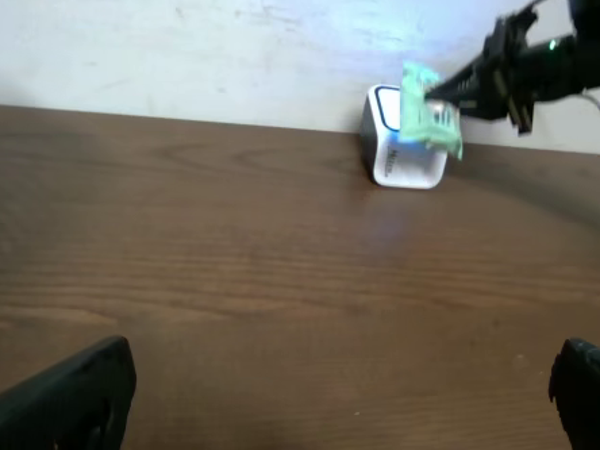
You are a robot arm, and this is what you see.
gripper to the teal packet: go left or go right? right
